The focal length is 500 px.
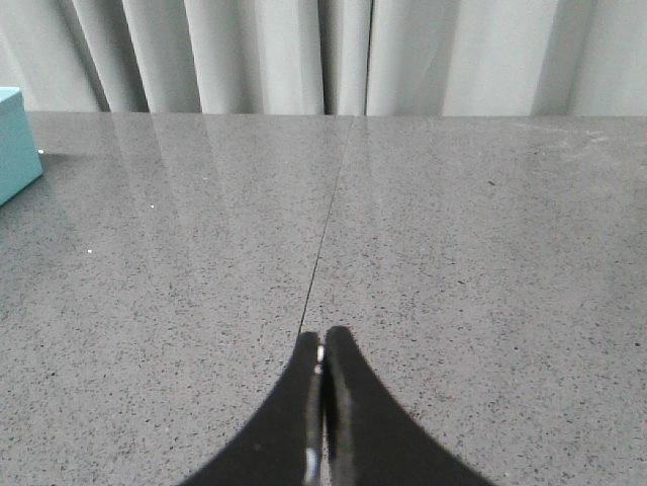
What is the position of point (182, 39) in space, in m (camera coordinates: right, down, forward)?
(-0.203, -0.281, 0.737)

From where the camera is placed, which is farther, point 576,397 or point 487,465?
point 576,397

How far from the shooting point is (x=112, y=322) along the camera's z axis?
15.27 inches

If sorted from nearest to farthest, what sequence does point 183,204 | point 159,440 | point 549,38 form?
point 159,440 → point 183,204 → point 549,38

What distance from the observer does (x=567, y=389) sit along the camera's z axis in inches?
12.56

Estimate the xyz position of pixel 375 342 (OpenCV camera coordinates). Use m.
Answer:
(0.040, 0.080, 0.359)

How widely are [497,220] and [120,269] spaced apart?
13.84 inches

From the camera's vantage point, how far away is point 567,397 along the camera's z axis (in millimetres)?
314

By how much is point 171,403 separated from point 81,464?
0.059 meters

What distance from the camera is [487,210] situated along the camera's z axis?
496 millimetres

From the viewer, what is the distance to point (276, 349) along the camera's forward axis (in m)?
0.357

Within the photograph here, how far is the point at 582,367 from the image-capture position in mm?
333

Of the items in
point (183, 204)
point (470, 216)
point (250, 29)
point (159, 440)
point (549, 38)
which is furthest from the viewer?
point (250, 29)

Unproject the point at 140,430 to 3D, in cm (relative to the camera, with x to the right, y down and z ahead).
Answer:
(-11.1, 12.3, 30.9)

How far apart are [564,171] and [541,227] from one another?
0.123m

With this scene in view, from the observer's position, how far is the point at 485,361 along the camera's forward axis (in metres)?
0.340

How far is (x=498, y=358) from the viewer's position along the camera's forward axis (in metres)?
0.342

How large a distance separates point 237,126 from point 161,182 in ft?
0.559

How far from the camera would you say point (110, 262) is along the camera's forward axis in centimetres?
45.1

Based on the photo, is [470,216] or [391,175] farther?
[391,175]

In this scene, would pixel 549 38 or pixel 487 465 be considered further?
pixel 549 38

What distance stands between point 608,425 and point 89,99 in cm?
78.0

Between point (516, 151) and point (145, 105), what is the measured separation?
56.6cm
